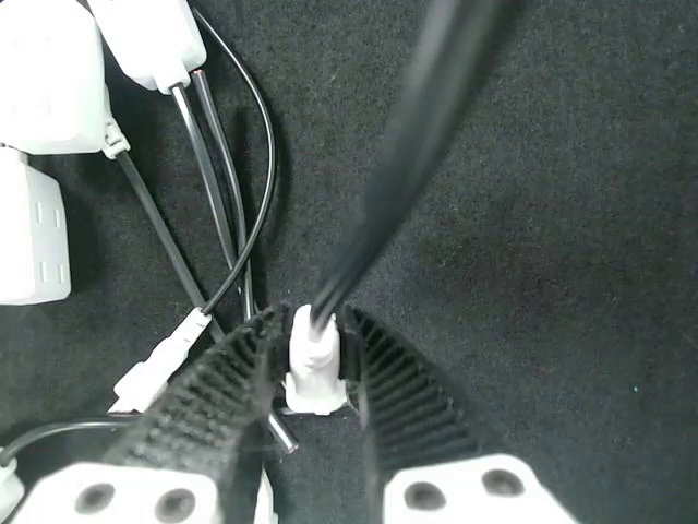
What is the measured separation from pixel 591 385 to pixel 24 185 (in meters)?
0.208

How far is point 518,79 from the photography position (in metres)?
0.176

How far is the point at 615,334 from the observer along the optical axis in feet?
0.564

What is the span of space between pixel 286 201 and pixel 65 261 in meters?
0.085

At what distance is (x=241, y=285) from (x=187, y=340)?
0.027 meters

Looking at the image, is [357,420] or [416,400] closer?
[416,400]

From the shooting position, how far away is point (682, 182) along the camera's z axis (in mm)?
170

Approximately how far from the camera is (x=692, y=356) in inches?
6.65

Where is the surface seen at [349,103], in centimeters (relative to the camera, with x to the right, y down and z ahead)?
(0.3, -5.6, 18.3)

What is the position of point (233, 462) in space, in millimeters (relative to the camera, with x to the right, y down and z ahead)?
(-18, 35, 83)

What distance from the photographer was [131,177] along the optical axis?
0.187 metres

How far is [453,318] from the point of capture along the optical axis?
7.01 inches

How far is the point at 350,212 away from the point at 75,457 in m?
0.144

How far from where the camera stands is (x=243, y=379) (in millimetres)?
103

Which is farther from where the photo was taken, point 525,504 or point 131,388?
point 131,388

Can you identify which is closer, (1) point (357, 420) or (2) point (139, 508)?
(2) point (139, 508)

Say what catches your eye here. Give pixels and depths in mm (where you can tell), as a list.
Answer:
- black cord (404, 165)
- small white plug (316, 377): 124 mm

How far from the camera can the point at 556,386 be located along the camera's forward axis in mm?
174
